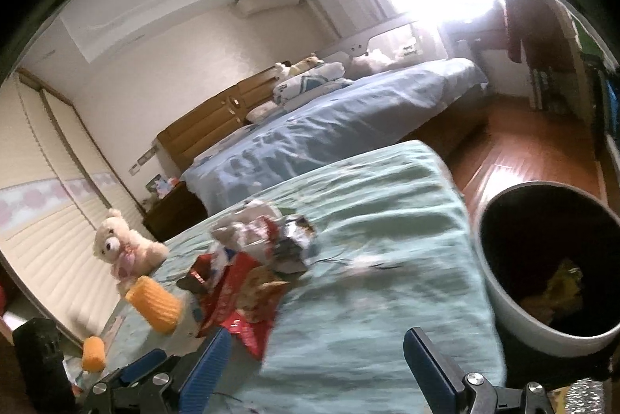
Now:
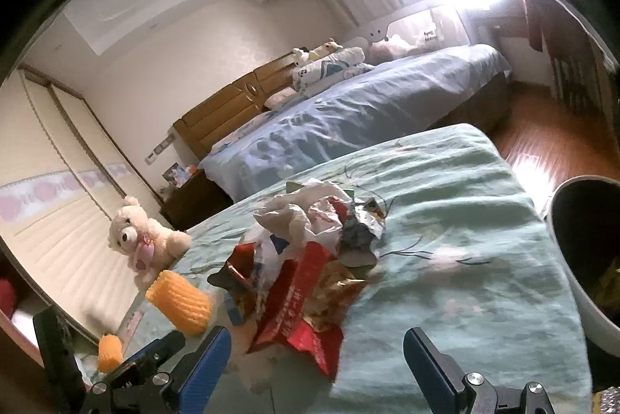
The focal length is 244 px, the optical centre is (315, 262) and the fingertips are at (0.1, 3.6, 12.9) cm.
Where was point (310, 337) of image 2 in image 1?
[244, 327]
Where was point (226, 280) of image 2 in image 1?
[193, 285]
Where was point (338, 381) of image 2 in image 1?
[266, 363]
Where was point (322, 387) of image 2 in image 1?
[254, 368]
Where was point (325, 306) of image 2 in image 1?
[255, 302]
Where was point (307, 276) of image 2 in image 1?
[235, 277]
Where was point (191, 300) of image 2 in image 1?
[164, 302]
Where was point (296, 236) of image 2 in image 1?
[236, 248]
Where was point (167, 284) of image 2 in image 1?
[143, 288]
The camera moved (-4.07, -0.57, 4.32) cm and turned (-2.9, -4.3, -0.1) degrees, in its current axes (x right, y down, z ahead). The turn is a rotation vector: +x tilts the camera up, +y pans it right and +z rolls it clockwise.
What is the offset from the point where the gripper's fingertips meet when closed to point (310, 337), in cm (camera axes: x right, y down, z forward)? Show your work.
Same point in image 1: (244, 327)
Lens distortion: too large to triangulate
Depth ~ 15.4 cm
Right of the camera ~ -0.3 cm
Down from the camera ~ 4.9 cm
From the fingertips = (right, down, depth) - fingertips = (-0.3, 4.9, 15.4) - (0.1, 3.6, 12.9) = (-0.4, 1.3, 2.5) cm
Is that point where the fingertips would close? no
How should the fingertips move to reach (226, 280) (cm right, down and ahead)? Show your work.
Same point in image 1: (193, 285)
Lens distortion: too large to triangulate
Depth ~ 23.7 cm
Right of the camera ~ -9.1 cm
Down from the camera ~ 1.8 cm
From the fingertips = (right, down, depth) - fingertips = (-9.1, 1.8, 23.7) - (0.1, 3.6, 12.9) = (-9.2, -1.8, 10.8) cm
Is that point where the fingertips would close? no
